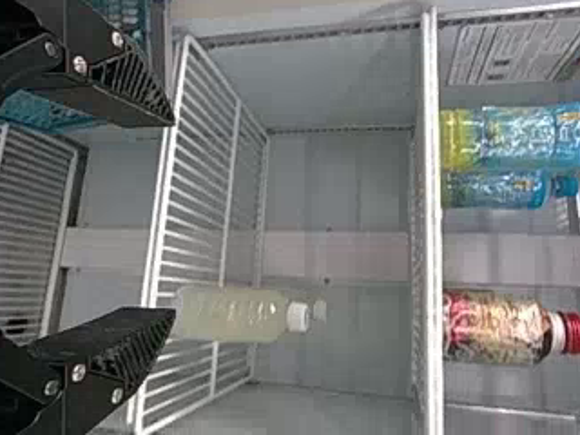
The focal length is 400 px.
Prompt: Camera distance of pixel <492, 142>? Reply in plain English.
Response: The z-distance from the camera to pixel <492, 142> is 14.6 inches.

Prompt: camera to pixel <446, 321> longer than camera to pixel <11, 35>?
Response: yes

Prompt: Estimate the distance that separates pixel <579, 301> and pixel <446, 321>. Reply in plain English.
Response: From pixel <579, 301> to pixel <446, 321> it is 16.2 inches.

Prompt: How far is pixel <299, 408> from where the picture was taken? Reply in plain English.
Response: The estimated depth of pixel <299, 408> from the camera is 22.7 inches.

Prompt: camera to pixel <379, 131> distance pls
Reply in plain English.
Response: Pixel <379, 131> has a depth from the camera of 28.5 inches.

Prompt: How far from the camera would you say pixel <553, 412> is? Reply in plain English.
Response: Measured from the camera, pixel <553, 412> is 22.2 inches away.

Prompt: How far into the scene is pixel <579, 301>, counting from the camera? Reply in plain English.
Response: The distance between the camera and pixel <579, 301> comes out to 24.0 inches.

